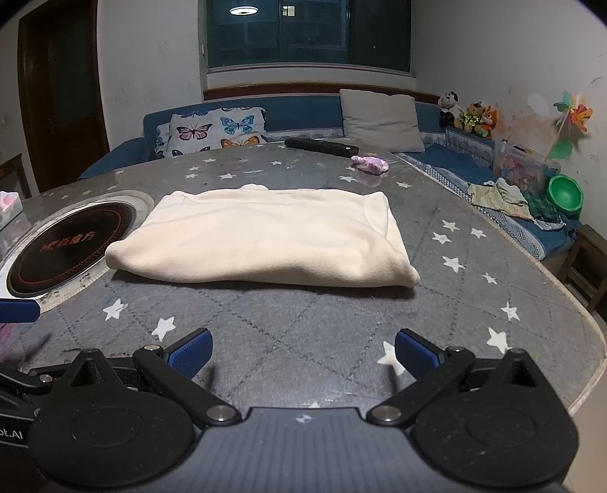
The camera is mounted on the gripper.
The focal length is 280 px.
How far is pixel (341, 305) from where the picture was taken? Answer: 20.9 cm from the camera.
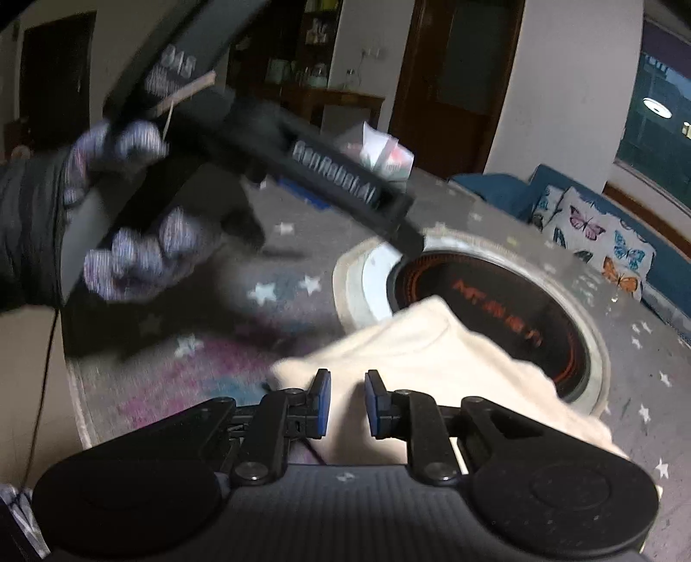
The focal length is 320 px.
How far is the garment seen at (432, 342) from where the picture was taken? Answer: 21.7 cm from the camera.
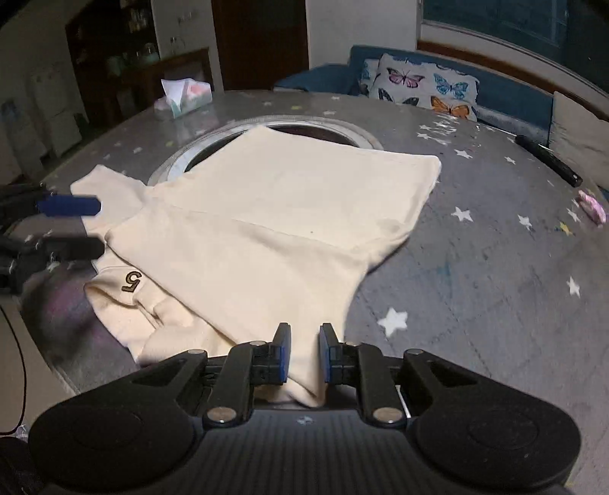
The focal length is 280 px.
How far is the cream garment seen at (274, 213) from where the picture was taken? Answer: 26.5 cm from the camera.
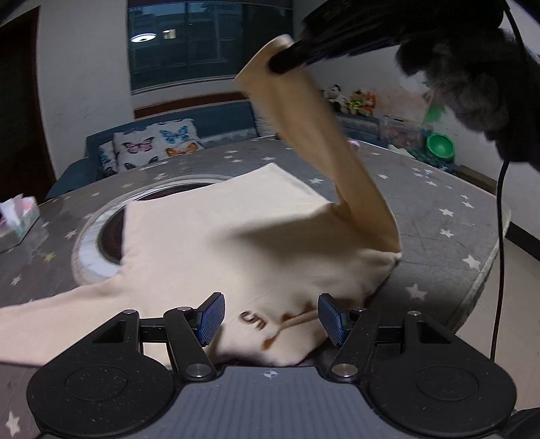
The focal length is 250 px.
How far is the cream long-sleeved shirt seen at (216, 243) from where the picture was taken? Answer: 28.4 cm from the camera.
